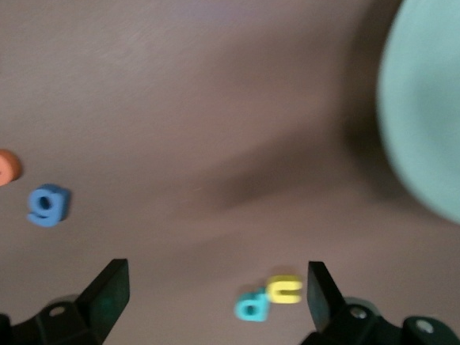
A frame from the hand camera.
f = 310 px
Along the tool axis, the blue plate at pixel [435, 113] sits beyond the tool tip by 3.6 cm.
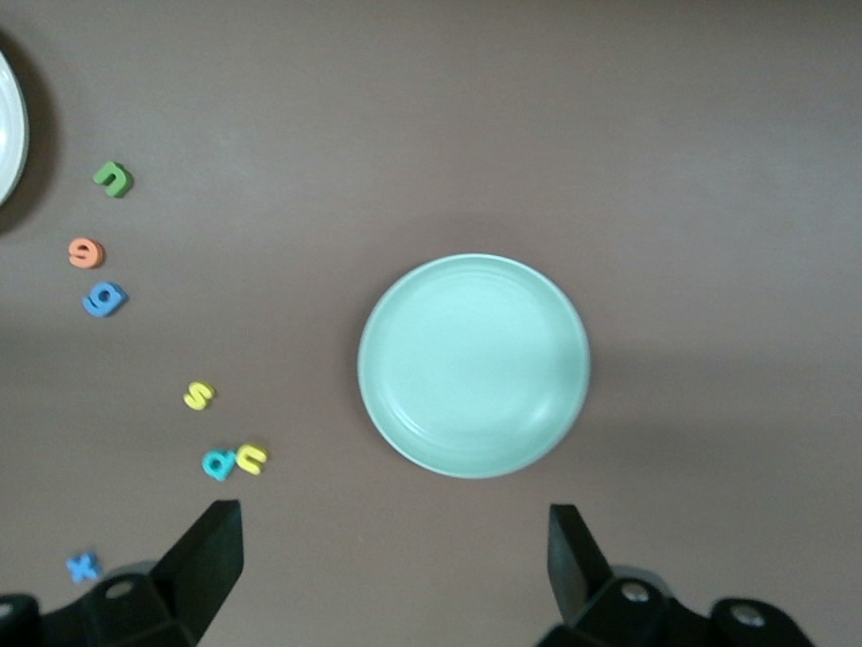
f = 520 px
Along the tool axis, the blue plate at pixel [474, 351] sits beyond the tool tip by 31.0 cm.
